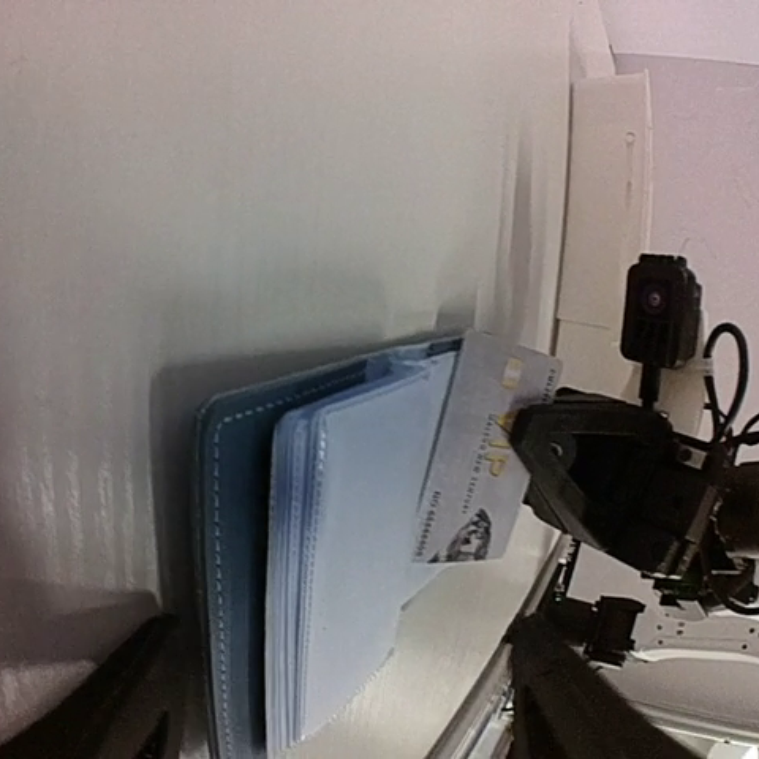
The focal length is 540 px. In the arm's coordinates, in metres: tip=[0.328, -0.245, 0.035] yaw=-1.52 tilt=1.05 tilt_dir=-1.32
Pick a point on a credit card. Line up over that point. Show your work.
Credit card: pixel (486, 451)
Spot straight below the gripper: (269, 618)
Error right in the picture ≈ 0.112 m
Error up in the picture ≈ -0.003 m
Picture right, in the arm's axes = (cos(yaw), sin(yaw)) = (cos(-1.52), sin(-1.52)) = (0.051, -0.999)
Picture up, in the arm's axes = (-sin(yaw), cos(yaw)) = (0.999, 0.051)
Move = error right × picture right + error up × picture up = 0.112 × (0.051, -0.999) + (-0.003) × (0.999, 0.051) = (0.003, -0.112) m
Target = tip + move = (0.328, -0.245) + (0.003, -0.112) = (0.331, -0.357) m
Distance to move = √(0.003² + (-0.112)²) = 0.112 m
Lined up to begin with (within 0.02 m)? 0.112 ≥ 0.02, so no
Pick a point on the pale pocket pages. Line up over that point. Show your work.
Pale pocket pages: pixel (343, 554)
Spot straight below the gripper: (269, 618)
Error right in the picture ≈ 0.025 m
Error up in the picture ≈ 0.003 m
Picture right, in the arm's axes = (cos(yaw), sin(yaw)) = (cos(-1.52), sin(-1.52)) = (0.051, -0.999)
Picture up, in the arm's axes = (-sin(yaw), cos(yaw)) = (0.999, 0.051)
Move = error right × picture right + error up × picture up = 0.025 × (0.051, -0.999) + 0.003 × (0.999, 0.051) = (0.004, -0.025) m
Target = tip + move = (0.328, -0.245) + (0.004, -0.025) = (0.332, -0.270) m
Distance to move = √(0.004² + (-0.025)²) = 0.025 m
Lined up to begin with (within 0.02 m)? 0.025 ≥ 0.02, so no
